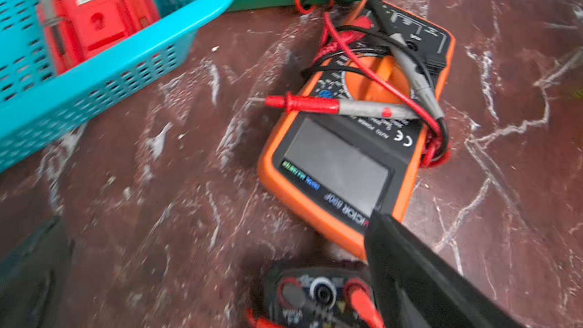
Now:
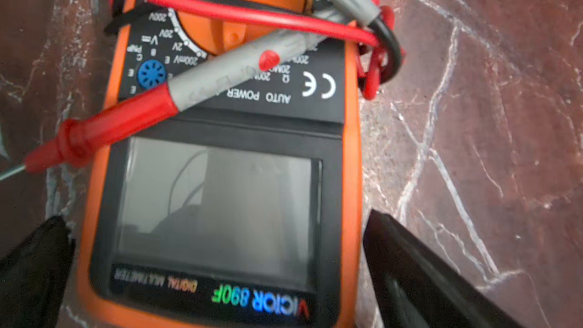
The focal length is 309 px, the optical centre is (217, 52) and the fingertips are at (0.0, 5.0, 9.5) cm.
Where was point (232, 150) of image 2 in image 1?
[351, 145]
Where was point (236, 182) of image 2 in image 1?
[349, 159]
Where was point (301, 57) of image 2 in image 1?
[400, 123]
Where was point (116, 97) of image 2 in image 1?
[306, 96]
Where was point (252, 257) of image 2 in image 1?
[347, 192]
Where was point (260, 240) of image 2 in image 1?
[354, 187]
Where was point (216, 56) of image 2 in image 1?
[361, 100]
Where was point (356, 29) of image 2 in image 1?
[431, 117]
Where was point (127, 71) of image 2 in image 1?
[315, 89]
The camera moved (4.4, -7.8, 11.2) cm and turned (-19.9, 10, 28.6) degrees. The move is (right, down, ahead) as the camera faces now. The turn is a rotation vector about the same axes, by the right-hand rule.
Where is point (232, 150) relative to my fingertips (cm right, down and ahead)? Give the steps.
Match in image 1: (351, 145)
Lens distortion: small
With the camera's turn undone = (351, 145) rotated by (19.9, -10, -28.6) degrees = (292, -20)
Shift in y = -20 − 150 = -170 px
Pixels from centre = -20 − 52 = -72 px
Depth = (focal length × move down − pixels from centre × move ahead) ÷ shift = (309 × (-7.8) − (-72) × 11.2) ÷ (-170) = (-2410.2 − (-806.4)) ÷ (-170) = -1603.8 ÷ (-170) = 9.4 cm
Right of the camera ≈ 0.4 cm
Down from the camera ≈ 2.8 cm
Offset = (right, down, depth) − fingertips = (0.4, 2.8, 9.4) − (0.0, 5.0, 9.5) = (0.4, -2.2, -0.1) cm
Would the fingertips close on that exact spot? no
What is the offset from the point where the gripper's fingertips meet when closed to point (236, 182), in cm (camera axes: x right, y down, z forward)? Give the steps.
Match in image 1: (349, 159)
Lens distortion: small
With the camera's turn undone = (349, 159) rotated by (19.9, -10, -28.6) degrees = (295, -8)
Shift in y = -8 − 182 = -190 px
Pixels from centre = -8 − 52 = -60 px
Depth = (focal length × move down − pixels from centre × move ahead) ÷ shift = (309 × (-7.8) − (-60) × 11.2) ÷ (-190) = (-2410.2 − (-672)) ÷ (-190) = -1738.2 ÷ (-190) = 9.1 cm
Right of the camera ≈ 0.5 cm
Down from the camera ≈ 3.6 cm
Offset = (right, down, depth) − fingertips = (0.5, 3.6, 9.1) − (0.0, 5.0, 9.5) = (0.5, -1.4, -0.4) cm
Would the fingertips close on that exact spot? maybe
